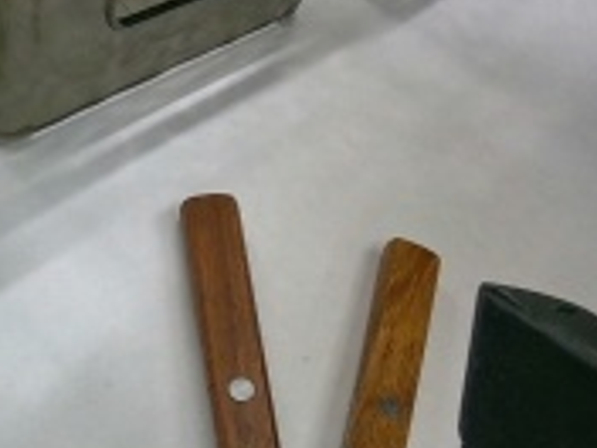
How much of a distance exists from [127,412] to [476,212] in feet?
0.484

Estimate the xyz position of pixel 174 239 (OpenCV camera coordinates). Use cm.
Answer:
(-3.5, 0.4, 20.7)

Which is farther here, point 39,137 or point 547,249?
point 547,249

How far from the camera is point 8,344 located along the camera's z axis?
0.166m

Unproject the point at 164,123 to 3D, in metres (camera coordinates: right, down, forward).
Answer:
(-0.043, -0.032, 0.234)

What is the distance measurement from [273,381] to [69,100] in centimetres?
10.0

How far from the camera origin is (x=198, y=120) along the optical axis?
0.242 meters

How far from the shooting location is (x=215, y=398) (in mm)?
171

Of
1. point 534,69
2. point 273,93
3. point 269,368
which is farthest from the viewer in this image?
point 534,69

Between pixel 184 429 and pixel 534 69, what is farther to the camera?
pixel 534 69

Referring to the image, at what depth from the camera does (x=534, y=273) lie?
10.20 inches

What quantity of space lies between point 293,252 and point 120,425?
0.078 m

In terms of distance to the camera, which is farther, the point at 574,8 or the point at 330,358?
the point at 574,8

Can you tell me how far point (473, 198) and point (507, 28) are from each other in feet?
0.397

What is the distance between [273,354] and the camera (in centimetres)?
19.6

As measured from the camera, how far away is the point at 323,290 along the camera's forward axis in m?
0.218

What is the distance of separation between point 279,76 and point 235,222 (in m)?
0.088

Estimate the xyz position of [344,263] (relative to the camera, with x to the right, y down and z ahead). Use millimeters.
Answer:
(13, 12, 228)

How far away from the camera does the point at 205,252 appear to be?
195mm

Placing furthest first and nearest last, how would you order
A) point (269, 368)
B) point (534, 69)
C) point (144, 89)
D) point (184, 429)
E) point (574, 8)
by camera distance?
point (574, 8) → point (534, 69) → point (144, 89) → point (269, 368) → point (184, 429)

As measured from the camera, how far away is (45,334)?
172 mm

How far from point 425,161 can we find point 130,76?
0.355ft

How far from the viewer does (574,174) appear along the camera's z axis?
11.99 inches
